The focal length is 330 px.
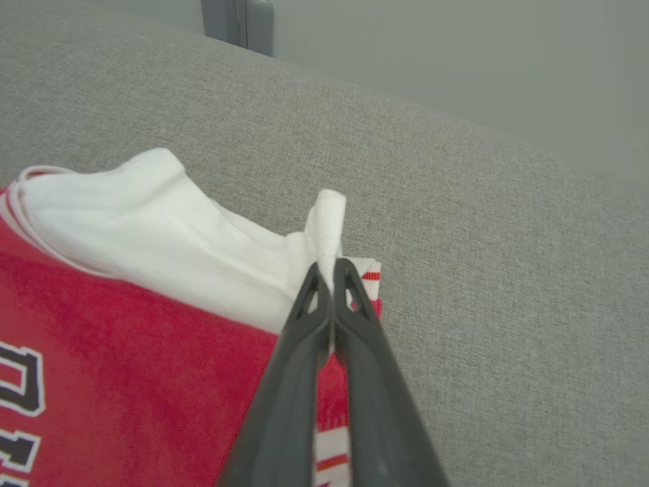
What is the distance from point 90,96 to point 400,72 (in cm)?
44.8

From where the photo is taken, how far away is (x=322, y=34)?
49.5 centimetres

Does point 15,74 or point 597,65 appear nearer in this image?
point 15,74

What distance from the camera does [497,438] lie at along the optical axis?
0.551 feet

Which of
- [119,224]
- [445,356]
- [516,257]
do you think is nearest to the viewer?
[119,224]

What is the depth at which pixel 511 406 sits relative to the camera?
6.92 inches

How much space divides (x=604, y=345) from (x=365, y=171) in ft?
0.601

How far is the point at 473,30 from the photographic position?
0.440 meters

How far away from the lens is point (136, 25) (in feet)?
0.784

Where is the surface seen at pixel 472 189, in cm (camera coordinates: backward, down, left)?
(-23.3, -3.8, -10.3)

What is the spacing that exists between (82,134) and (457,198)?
0.765 ft

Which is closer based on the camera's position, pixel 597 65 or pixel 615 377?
pixel 615 377

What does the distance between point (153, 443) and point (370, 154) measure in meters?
0.197

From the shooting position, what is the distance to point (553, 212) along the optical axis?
0.242 metres

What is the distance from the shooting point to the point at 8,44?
203mm

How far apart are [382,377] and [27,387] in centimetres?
15.4

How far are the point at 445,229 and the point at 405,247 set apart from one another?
0.108 feet

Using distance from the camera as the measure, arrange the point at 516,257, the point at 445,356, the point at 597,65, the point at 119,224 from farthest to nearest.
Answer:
the point at 597,65 > the point at 516,257 > the point at 445,356 > the point at 119,224

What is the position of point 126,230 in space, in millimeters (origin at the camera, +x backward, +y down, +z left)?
(-122, -5, 73)

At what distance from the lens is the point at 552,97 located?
0.493 meters

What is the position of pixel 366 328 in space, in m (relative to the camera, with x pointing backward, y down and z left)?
(-0.077, 0.019, -0.010)

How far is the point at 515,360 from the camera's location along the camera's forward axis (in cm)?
18.7

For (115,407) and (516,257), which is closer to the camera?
(115,407)
